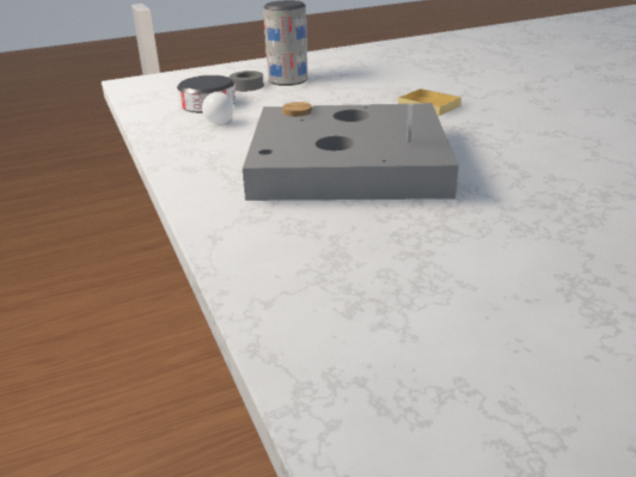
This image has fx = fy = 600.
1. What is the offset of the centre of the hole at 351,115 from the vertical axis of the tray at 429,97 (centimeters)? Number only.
17.7
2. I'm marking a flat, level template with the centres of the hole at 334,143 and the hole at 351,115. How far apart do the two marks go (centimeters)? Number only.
9.0
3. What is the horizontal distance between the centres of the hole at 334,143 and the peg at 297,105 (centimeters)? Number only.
11.5
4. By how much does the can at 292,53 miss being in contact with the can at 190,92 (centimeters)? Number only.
8.5
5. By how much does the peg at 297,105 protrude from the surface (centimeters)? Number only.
0.8
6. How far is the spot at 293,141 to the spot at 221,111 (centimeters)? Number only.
17.8
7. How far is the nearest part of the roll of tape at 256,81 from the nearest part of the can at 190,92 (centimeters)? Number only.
3.0
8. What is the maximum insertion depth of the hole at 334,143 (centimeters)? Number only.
1.6
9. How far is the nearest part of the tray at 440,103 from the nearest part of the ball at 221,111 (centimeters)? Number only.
23.1
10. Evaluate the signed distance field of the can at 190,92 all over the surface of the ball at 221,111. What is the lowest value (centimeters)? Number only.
2.5
